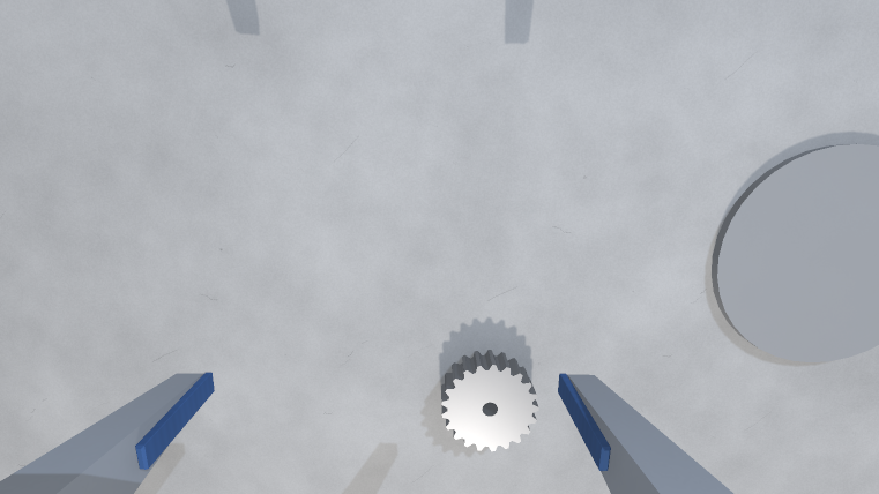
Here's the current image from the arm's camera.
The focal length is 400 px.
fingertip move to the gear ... 3.9 cm to the right, 4.5 cm down and 6.5 cm forward
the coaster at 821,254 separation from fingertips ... 19.6 cm
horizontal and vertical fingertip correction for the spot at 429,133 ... 1.2 cm to the right and 6.5 cm up
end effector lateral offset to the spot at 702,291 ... 13.6 cm to the right
